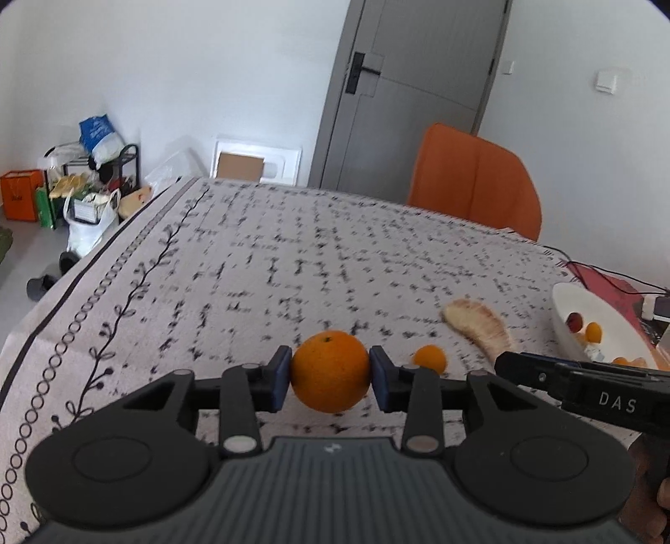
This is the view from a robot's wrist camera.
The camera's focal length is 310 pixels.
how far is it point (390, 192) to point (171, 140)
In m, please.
I get 1.29m.
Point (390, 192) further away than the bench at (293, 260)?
yes
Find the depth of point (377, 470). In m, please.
I'd estimate 0.05m.
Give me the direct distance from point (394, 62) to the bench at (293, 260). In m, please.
Looks like 1.54m.
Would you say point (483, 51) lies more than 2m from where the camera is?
no
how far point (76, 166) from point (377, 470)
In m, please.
Roughly 1.99m.
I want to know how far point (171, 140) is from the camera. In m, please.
1.43m from the camera.
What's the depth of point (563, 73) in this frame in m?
Roughly 0.84m.
